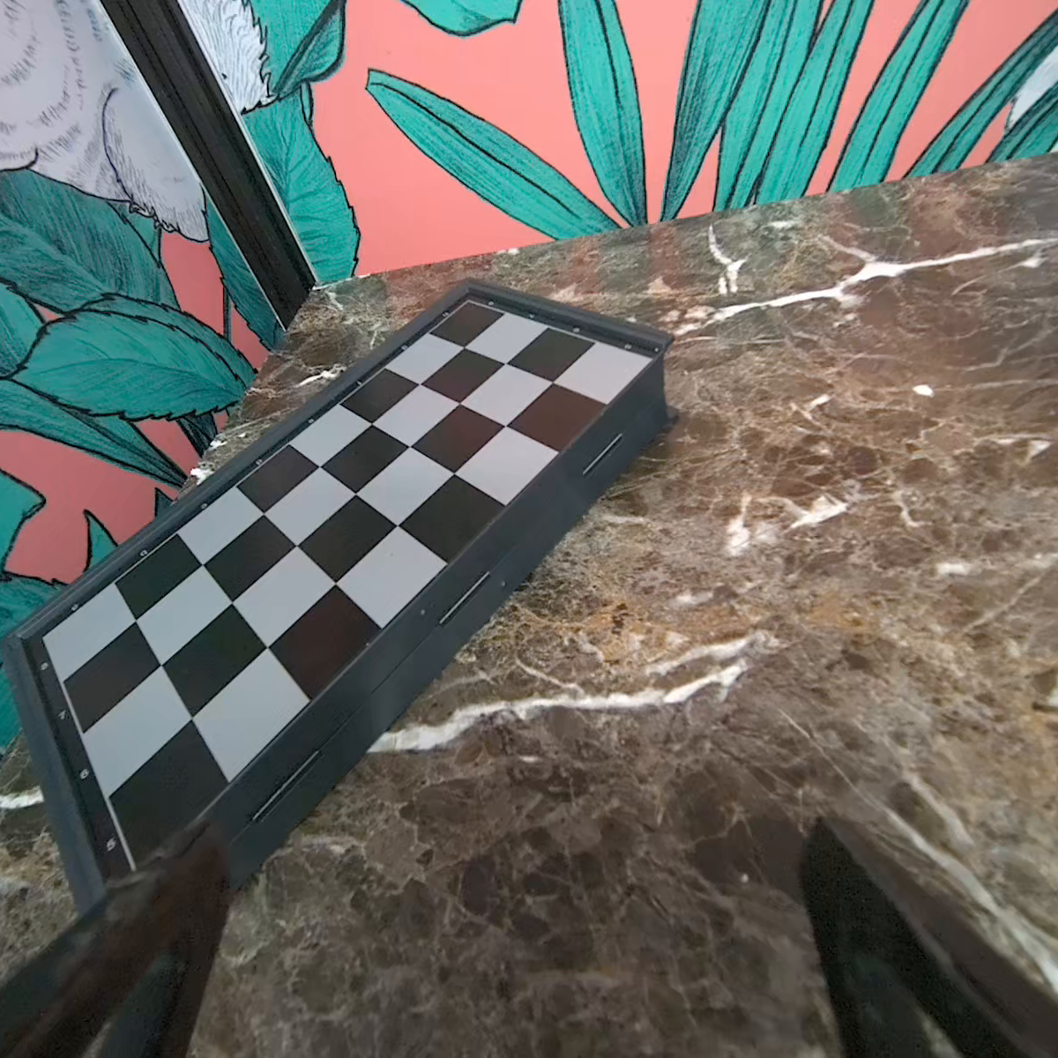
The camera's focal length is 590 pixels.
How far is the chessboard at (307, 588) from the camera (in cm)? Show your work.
Real size ≈ 24.4 cm
Edges: (63, 784), (634, 328)
Size in pixels = √((634 − 63)² + (784 − 328)²) = 731 px
Distance = focal length × real size / size in pixels = 590 × 24.4 / 731 = 19.7 cm
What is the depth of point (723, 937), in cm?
14.2
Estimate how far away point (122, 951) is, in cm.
7.1
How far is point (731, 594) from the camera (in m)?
0.20
